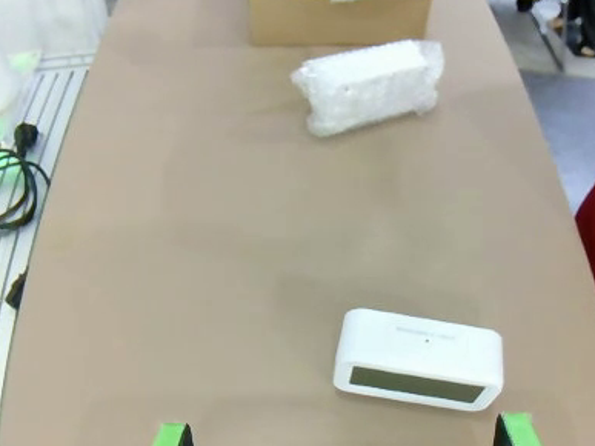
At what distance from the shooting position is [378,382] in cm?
43.8

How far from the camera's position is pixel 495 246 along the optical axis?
0.56 metres

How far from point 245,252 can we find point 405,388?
8.31 inches

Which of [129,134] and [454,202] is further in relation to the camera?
[129,134]

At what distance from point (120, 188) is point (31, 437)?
28.5 cm

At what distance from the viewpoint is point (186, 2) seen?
32.60 inches

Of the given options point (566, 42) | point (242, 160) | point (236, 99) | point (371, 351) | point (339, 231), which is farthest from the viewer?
point (566, 42)

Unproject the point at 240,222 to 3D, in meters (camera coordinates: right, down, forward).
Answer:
(-0.059, -0.001, 0.578)

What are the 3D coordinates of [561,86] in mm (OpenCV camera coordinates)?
(1097, -594, 2126)

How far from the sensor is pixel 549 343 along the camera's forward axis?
0.50 meters

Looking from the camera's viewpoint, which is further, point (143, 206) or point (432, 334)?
point (143, 206)

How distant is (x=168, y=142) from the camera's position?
25.41 inches

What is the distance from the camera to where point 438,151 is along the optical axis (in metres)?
0.64

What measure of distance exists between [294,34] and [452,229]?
35.6cm

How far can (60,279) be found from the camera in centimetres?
53.7

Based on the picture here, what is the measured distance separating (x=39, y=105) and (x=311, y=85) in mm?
552

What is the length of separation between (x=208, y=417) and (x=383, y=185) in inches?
12.21

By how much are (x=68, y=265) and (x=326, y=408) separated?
0.30m

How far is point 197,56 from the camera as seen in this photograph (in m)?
0.74

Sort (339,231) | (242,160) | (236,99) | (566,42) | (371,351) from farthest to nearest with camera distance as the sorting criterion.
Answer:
(566,42)
(236,99)
(242,160)
(339,231)
(371,351)

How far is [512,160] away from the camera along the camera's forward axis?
2.086ft

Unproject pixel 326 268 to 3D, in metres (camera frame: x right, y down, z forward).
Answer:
(0.028, 0.044, 0.545)
